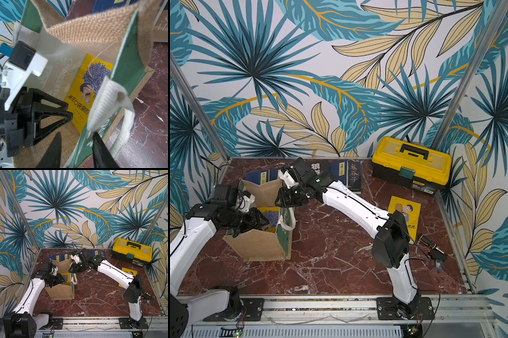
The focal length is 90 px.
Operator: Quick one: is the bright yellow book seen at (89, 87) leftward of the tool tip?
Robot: No.
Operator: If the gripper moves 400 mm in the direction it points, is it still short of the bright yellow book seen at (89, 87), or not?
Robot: No.
